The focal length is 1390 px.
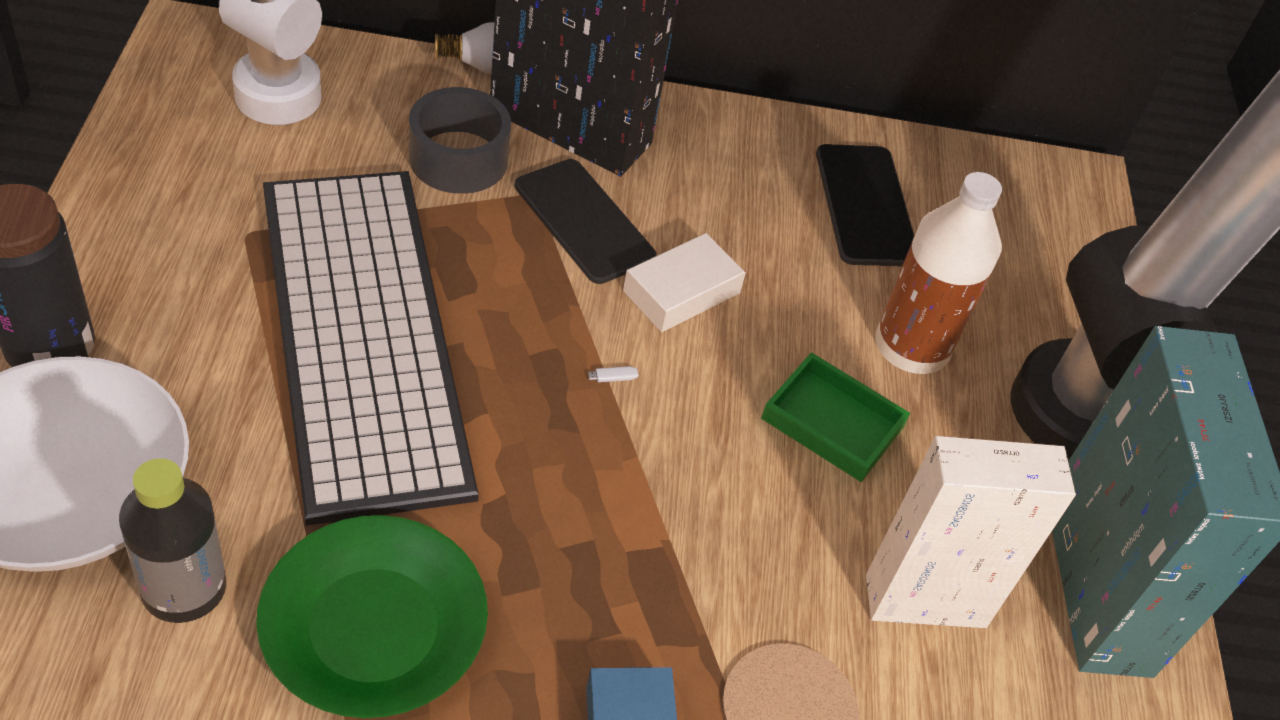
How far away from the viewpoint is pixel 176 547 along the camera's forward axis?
907mm

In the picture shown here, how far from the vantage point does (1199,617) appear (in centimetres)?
98.1

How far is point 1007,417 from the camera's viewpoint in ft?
3.930

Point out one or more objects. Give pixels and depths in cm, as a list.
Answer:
- plate (372, 616): 99.7 cm
- bowl (76, 456): 104.8 cm

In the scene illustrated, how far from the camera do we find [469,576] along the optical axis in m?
1.009

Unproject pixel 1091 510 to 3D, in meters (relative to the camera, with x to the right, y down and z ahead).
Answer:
(0.342, 0.114, 1.055)

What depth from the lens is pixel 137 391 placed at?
1.059 meters

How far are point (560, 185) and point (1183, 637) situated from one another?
2.158 feet

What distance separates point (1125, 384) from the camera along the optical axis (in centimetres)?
101.8

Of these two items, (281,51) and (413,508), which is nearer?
(413,508)

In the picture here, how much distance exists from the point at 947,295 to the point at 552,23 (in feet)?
1.392

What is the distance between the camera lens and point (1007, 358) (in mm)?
1241

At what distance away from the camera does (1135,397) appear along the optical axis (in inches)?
39.36

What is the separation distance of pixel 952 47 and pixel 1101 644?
2.123 ft

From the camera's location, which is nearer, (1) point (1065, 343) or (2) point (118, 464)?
(2) point (118, 464)

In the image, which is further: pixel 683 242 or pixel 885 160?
pixel 885 160

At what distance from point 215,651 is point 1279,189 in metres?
0.803

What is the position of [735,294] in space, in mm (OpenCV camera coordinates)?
(85, -59, 1244)
